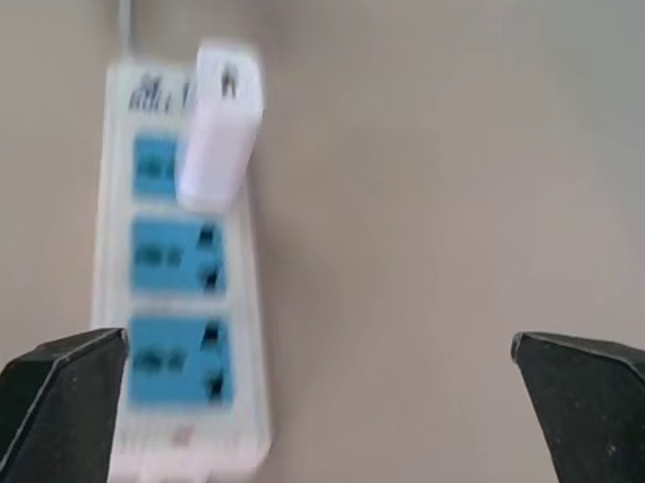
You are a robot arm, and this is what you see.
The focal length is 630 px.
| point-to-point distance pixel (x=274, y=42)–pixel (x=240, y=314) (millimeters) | 198 |
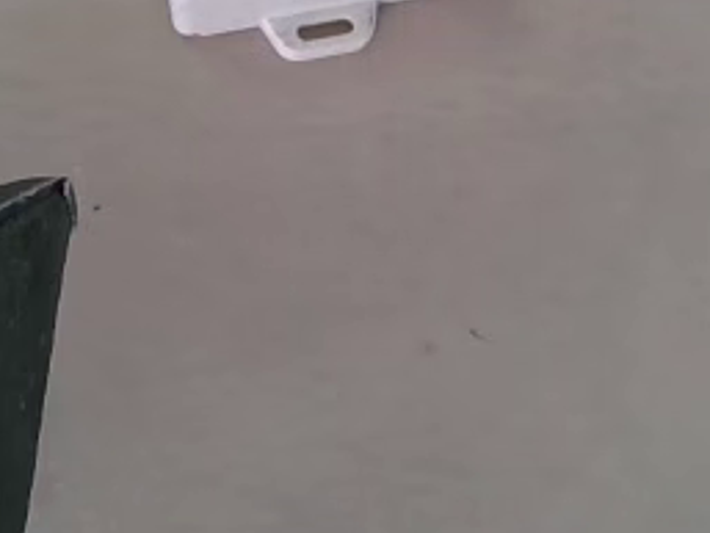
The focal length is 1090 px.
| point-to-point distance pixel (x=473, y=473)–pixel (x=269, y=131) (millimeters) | 76 |
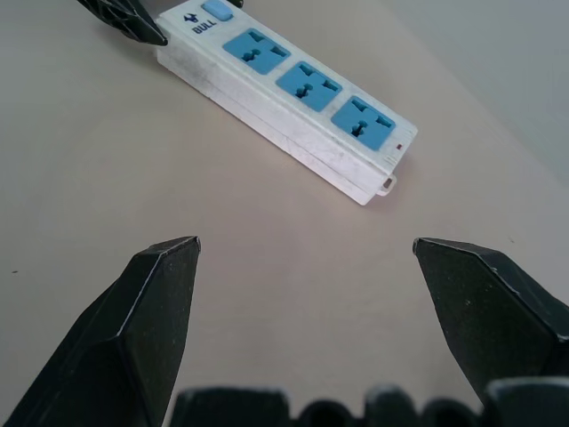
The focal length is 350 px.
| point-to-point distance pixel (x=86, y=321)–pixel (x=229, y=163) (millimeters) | 185 |
